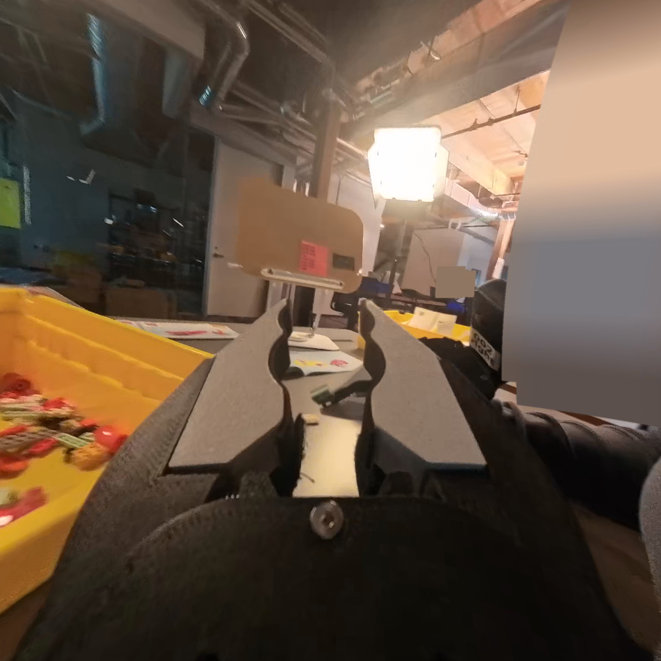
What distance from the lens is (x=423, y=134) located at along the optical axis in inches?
33.42

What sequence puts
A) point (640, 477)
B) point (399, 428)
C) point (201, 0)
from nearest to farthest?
point (399, 428) < point (640, 477) < point (201, 0)

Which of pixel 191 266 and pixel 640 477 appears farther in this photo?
pixel 191 266

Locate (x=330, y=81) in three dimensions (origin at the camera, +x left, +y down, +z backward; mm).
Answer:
(2, -2421, -2691)

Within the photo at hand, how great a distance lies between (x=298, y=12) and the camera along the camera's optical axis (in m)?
2.479

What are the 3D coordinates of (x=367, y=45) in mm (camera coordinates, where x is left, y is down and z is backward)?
(-327, -2517, -2447)

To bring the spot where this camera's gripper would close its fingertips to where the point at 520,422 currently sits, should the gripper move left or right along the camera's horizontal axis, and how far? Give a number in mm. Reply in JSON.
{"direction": "right", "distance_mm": 209}

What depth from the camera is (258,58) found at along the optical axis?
2.894 metres

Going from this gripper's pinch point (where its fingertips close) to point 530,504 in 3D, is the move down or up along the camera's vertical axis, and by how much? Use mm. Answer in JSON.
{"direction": "down", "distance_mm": 50}

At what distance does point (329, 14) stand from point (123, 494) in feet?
12.110

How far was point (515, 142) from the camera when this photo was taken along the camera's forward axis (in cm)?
442.4

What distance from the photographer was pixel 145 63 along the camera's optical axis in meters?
3.102

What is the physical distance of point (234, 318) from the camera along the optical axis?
4.153 metres

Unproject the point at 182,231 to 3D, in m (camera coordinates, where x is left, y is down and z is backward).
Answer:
(2.135, -1.421, -3.995)

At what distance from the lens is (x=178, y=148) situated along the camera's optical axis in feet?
12.260

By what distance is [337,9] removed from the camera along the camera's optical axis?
239.4 centimetres

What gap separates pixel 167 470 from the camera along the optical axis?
0.202ft

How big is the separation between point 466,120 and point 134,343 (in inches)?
192.50

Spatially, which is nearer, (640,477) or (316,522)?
(316,522)

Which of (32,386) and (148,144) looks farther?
(148,144)

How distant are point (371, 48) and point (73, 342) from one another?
11.084 ft

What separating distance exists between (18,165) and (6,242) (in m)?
1.075

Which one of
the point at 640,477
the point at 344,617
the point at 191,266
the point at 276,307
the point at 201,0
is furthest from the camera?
the point at 191,266

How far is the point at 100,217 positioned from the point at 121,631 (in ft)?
18.457

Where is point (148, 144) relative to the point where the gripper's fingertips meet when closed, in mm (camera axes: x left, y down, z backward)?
(2721, -2778, -4003)

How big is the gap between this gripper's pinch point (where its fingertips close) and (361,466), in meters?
0.185

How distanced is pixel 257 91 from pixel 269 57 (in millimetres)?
320
